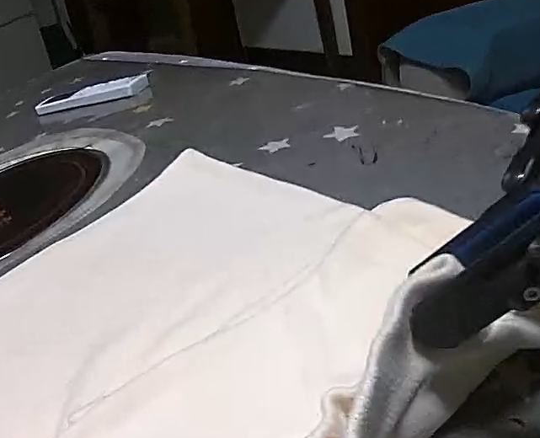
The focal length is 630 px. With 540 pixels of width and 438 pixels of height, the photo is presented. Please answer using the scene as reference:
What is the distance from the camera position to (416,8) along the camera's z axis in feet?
8.245

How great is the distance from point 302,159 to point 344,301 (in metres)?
0.201

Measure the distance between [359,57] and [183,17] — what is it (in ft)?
2.674

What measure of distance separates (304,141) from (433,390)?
31.5 cm

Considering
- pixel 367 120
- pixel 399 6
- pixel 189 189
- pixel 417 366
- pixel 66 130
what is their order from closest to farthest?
pixel 417 366
pixel 189 189
pixel 367 120
pixel 66 130
pixel 399 6

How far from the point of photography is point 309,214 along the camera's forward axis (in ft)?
1.147

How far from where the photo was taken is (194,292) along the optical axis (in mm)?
308

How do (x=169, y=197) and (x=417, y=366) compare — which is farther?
(x=169, y=197)

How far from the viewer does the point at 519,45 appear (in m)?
1.281

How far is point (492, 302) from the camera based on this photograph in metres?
0.154

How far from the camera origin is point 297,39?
9.610 feet

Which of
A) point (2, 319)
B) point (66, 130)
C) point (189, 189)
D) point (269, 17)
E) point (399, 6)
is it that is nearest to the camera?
point (2, 319)

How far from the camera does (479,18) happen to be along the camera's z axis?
1.310m

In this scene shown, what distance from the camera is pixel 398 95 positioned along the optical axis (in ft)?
1.745

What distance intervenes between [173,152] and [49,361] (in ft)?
0.875

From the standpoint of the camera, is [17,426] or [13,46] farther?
[13,46]

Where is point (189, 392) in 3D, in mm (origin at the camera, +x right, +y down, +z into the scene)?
(-31, 64, 225)

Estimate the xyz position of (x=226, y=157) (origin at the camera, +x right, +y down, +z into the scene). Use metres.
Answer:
(-0.034, -0.048, 0.481)

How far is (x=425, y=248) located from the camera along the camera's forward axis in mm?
267

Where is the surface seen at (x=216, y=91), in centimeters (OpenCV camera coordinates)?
(-5.7, -13.7, 65.7)

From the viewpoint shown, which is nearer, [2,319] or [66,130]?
[2,319]

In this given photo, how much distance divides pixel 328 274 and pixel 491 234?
4.41 inches

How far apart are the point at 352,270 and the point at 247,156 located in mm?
222
